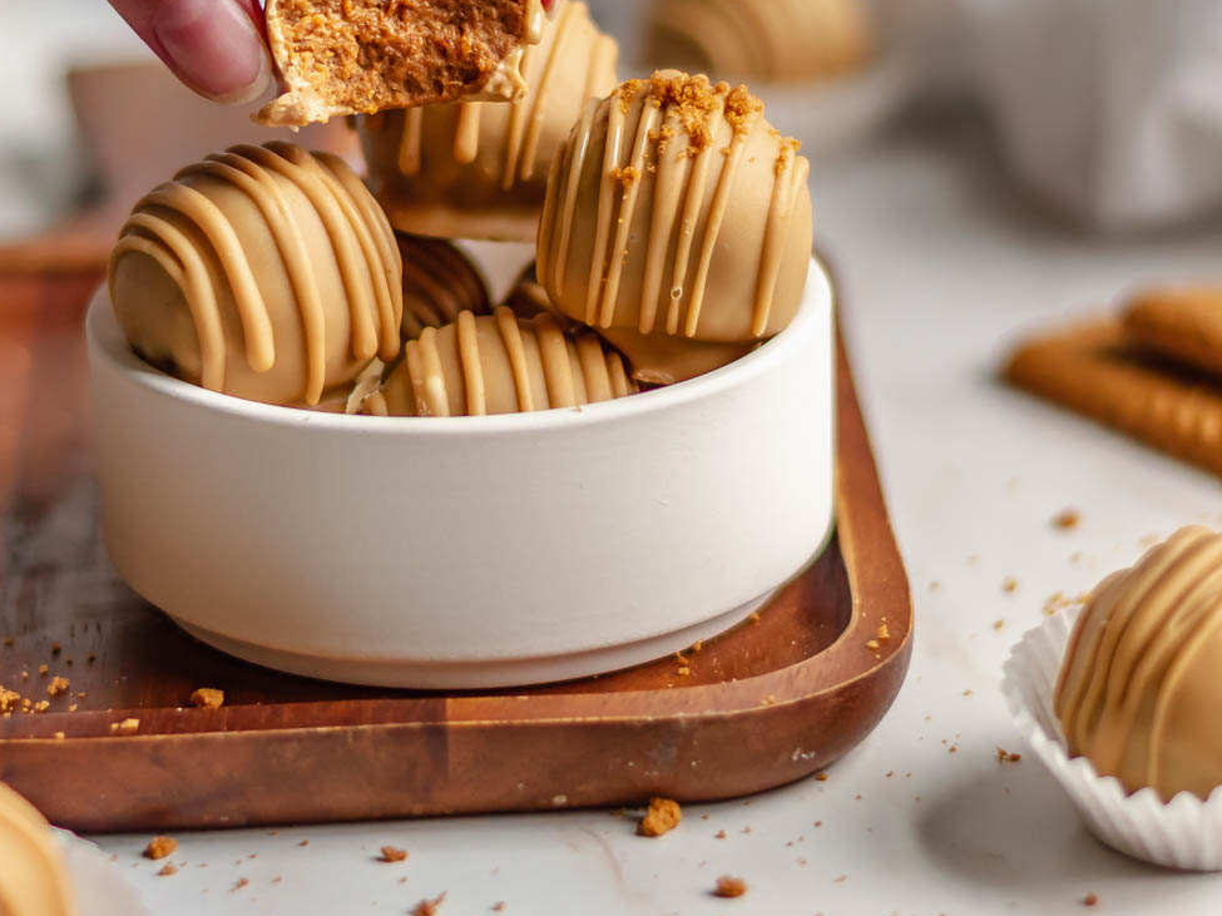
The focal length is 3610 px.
Query: How far is the white ceramic bowl from me, looking through this camera? I need it in mm. No need to be exact. Answer in JSON.
Result: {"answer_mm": 487}
Query: Along whichever side is longest, how long is the white ceramic bowl? I need it in mm. No need to be exact. Answer in JSON.
Result: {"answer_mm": 99}
